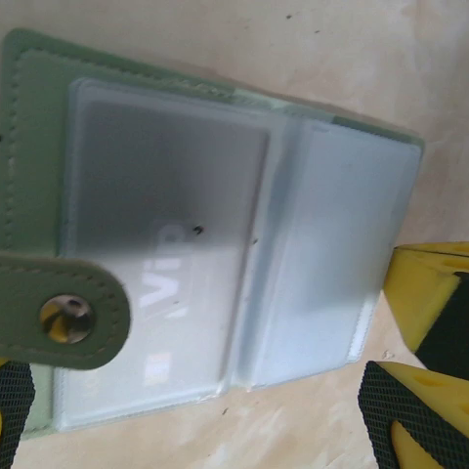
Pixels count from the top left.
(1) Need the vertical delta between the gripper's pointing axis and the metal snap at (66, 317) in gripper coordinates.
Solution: up 2.8 centimeters
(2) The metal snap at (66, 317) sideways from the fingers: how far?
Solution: left 2.4 centimeters
